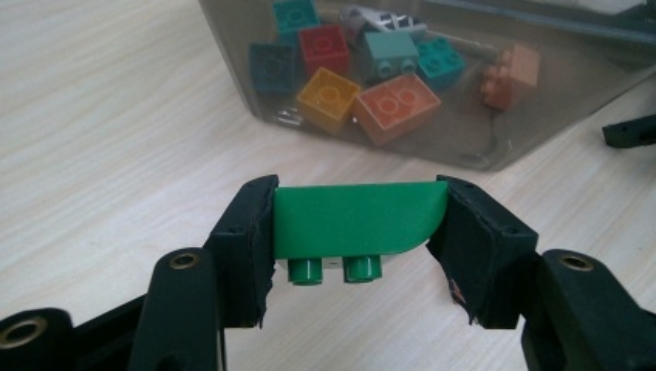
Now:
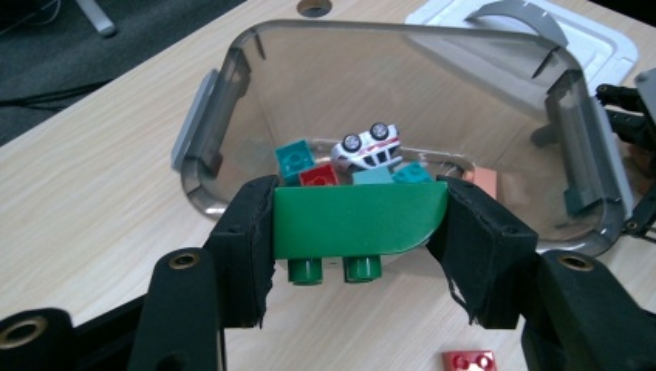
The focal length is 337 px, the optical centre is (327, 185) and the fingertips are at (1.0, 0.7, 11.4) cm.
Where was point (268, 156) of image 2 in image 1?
[264, 9]
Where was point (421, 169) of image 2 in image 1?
[447, 45]
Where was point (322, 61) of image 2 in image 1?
out of view
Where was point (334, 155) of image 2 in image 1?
[345, 9]
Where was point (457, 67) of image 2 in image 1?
out of view
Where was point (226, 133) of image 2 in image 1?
out of view
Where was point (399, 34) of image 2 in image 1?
out of view
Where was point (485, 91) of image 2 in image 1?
out of view
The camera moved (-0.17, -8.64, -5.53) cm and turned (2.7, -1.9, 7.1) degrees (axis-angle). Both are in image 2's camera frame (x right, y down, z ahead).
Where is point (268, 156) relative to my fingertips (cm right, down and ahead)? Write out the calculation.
Same point in image 1: (264, 9)
Lens distortion: small
With the camera's turn undone = (264, 9) rotated by (-2.7, 1.9, -7.1) degrees = (257, 38)
Shift in y = 38 - 156 = -118 px
Pixels from centre = 38 - 185 = -147 px
Depth = (focal length * move down - pixels from centre * move ahead) / shift = (337 * (-8.64) - (-147) * (-5.53)) / (-118) = (-2911.68 - 812.91) / (-118) = -3724.59 / (-118) = 31.6 cm
Right of the camera = (x - centre x) * depth / focal length = (268 - 327) * 31.6 / 337 = -5.5 cm
Down from the camera = (y - centre y) * depth / focal length = (156 - 185) * 31.6 / 337 = -2.7 cm
Offset = (right, down, depth) - fingertips = (-5.5, -2.7, 31.6) - (1.0, 0.7, 11.4) = (-6.5, -3.4, 20.2) cm
Between the fingers? no
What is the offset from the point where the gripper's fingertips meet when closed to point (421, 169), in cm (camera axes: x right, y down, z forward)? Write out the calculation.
Same point in image 1: (447, 45)
Lens distortion: small
With the camera's turn undone = (447, 45) rotated by (-2.7, 1.9, -7.1) degrees = (440, 48)
Shift in y = 48 - 169 = -121 px
Pixels from centre = 48 - 185 = -137 px
Depth = (focal length * move down - pixels from centre * move ahead) / shift = (337 * (-8.64) - (-137) * (-5.53)) / (-121) = (-2911.68 - 757.61) / (-121) = -3669.29 / (-121) = 30.3 cm
Right of the camera = (x - centre x) * depth / focal length = (421 - 327) * 30.3 / 337 = 8.5 cm
Down from the camera = (y - centre y) * depth / focal length = (169 - 185) * 30.3 / 337 = -1.4 cm
Offset = (right, down, depth) - fingertips = (8.5, -1.4, 30.3) - (1.0, 0.7, 11.4) = (7.5, -2.1, 18.9) cm
Between the fingers? no
